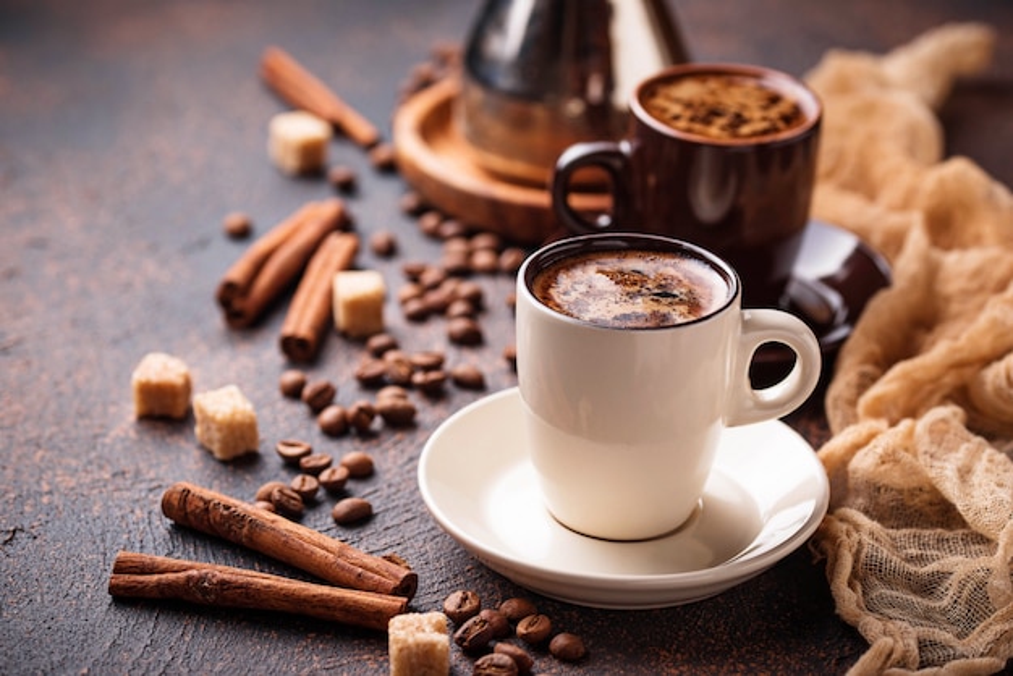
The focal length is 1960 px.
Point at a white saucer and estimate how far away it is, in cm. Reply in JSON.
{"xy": [620, 573], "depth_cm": 58.5}
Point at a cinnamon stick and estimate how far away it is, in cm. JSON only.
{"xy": [248, 591], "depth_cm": 58.2}
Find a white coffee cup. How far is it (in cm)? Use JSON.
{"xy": [643, 395], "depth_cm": 56.8}
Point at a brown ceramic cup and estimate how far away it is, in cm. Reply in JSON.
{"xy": [711, 170], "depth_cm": 68.0}
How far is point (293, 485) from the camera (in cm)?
64.2
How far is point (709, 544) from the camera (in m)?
0.601
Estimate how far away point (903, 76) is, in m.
0.941
